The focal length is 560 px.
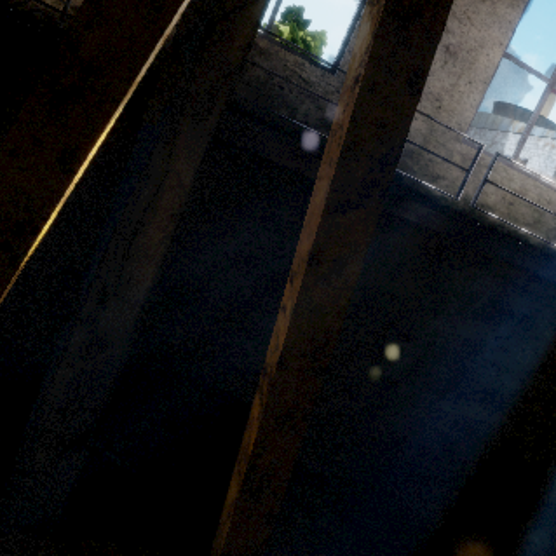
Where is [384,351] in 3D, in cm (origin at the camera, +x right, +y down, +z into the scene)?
(161, 109, 816)

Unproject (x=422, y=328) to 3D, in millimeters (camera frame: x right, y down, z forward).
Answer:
(2201, 762, 8175)

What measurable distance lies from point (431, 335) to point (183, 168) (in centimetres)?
548

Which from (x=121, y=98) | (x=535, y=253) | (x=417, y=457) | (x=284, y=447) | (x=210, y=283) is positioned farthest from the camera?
(x=417, y=457)

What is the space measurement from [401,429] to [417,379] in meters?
0.89

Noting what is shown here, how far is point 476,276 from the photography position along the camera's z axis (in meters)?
8.05

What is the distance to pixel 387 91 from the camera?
2712mm

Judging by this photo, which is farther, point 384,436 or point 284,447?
point 384,436

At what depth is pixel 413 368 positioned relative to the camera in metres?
8.37

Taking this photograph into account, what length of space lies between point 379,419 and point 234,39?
641 centimetres

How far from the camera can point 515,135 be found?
117 ft

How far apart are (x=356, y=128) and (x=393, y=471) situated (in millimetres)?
7182

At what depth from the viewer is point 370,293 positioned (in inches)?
309

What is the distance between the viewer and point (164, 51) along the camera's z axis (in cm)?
649

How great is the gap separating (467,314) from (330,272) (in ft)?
18.8

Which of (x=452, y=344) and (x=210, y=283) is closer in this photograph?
(x=210, y=283)

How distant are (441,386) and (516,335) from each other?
146cm

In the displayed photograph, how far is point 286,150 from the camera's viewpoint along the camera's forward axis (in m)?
4.66

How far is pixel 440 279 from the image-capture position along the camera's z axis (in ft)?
26.1

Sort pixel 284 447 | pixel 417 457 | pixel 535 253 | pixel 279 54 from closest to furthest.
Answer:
pixel 284 447
pixel 535 253
pixel 279 54
pixel 417 457

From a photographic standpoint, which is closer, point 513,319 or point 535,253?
point 535,253

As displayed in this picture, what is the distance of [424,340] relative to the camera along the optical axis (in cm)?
825

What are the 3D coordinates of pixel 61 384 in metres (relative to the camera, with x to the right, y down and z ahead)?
(-1.50, 0.76, 4.28)
